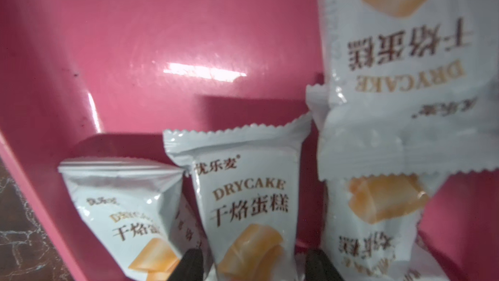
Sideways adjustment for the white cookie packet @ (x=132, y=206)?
0.050m to the left
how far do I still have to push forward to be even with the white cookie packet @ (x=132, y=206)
approx. 0.012m
